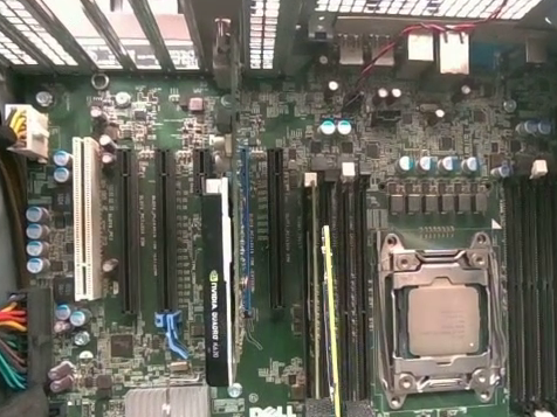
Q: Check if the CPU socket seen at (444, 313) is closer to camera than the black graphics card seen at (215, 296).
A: Nope.
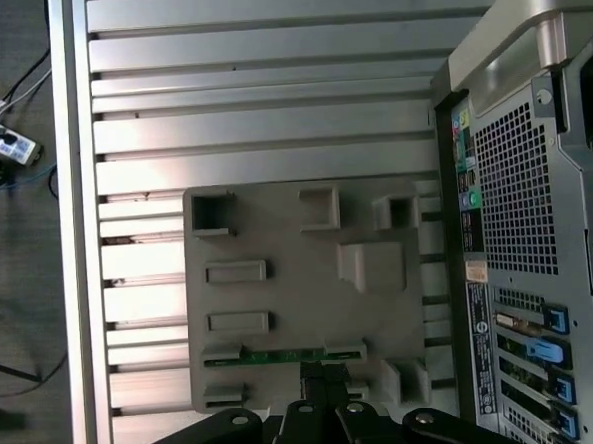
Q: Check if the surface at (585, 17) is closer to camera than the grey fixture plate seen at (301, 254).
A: Yep.
